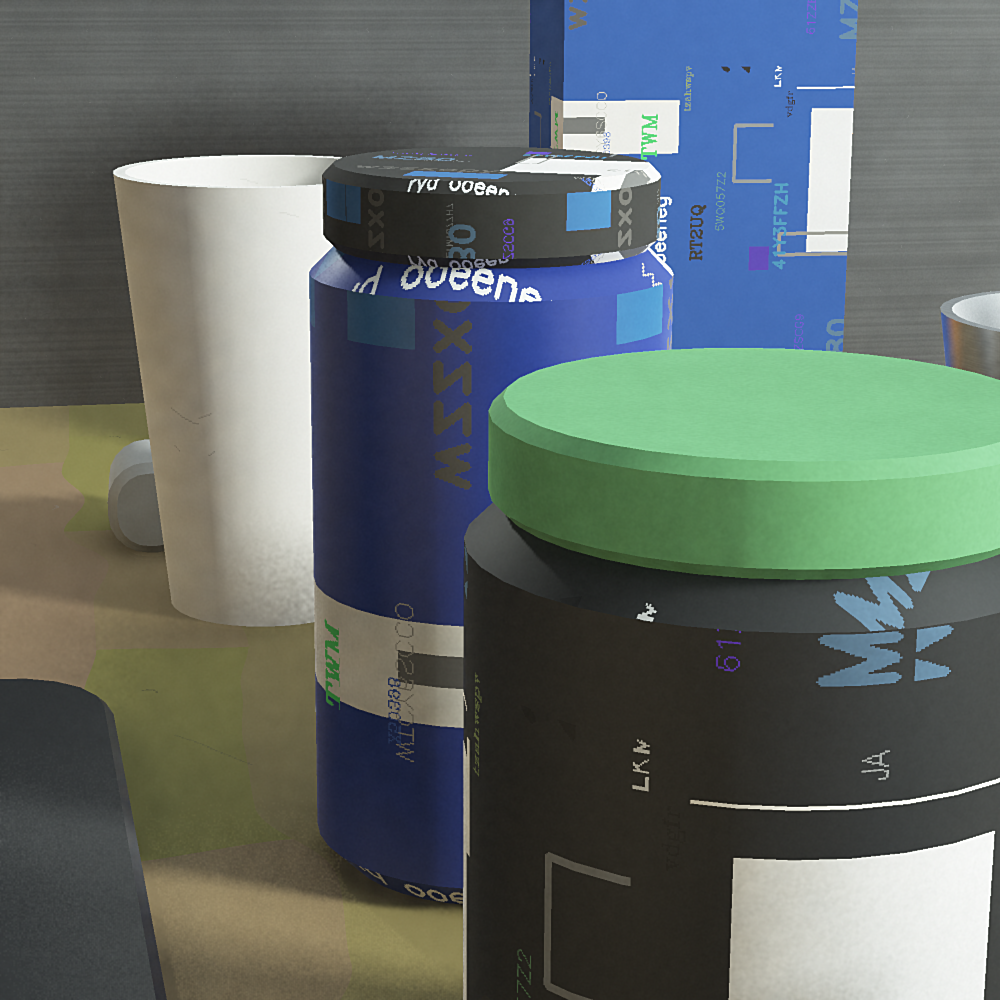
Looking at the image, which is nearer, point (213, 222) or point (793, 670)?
point (793, 670)

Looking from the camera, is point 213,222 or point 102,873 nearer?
point 102,873

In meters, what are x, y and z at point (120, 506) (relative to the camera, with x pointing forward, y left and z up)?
(0.651, 0.108, -0.002)

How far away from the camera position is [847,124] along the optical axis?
76.9cm

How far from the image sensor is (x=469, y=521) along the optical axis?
15.88 inches

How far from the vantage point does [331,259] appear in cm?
41.7

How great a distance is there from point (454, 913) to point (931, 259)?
647 mm

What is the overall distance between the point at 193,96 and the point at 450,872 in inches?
22.64

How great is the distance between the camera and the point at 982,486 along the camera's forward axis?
0.283 m

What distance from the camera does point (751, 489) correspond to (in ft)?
0.904

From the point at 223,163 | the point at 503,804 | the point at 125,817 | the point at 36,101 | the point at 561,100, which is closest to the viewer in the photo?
the point at 503,804

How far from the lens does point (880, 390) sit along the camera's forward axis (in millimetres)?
317

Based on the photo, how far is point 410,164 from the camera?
16.46 inches

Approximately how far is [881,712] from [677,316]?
505 millimetres

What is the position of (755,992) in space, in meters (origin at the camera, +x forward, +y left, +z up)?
(0.288, -0.032, -0.062)

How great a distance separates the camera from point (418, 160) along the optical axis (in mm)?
425

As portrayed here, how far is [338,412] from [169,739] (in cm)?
12.9
